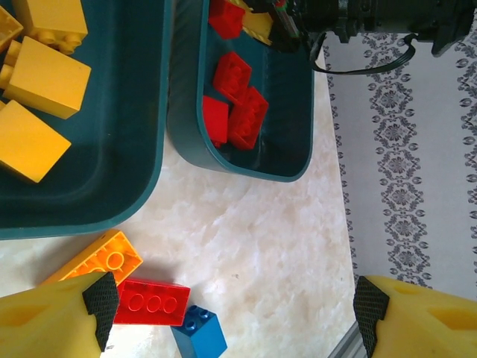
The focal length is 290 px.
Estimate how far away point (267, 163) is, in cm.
35.2
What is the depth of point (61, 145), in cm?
18.2
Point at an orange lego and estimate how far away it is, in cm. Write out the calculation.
Pixel: (40, 77)
Opposite edges: (34, 107), (54, 50)
Size in the image = √((54 - 34)² + (107 - 50)²) = 60 px
Real size ≈ 3.8 cm
Depth = focal length · real size / size in the image = 290 · 3.8 / 60 = 18.4 cm
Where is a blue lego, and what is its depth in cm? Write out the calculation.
Pixel: (199, 337)
Opposite edges: (176, 341), (220, 326)
Size in the image = √((220 - 176)² + (341 - 326)²) = 46 px
Real size ≈ 4.2 cm
Depth = focal length · real size / size in the image = 290 · 4.2 / 46 = 26.5 cm
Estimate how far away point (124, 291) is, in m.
0.220
